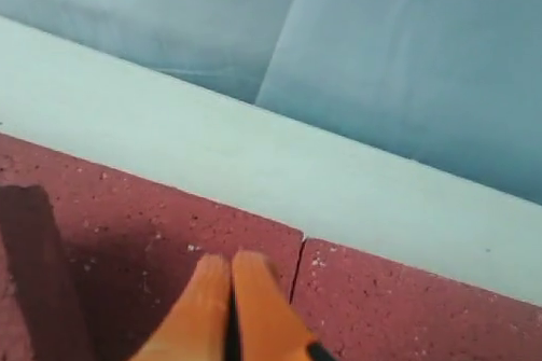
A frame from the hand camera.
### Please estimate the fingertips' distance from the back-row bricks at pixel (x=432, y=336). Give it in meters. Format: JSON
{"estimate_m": 0.141}

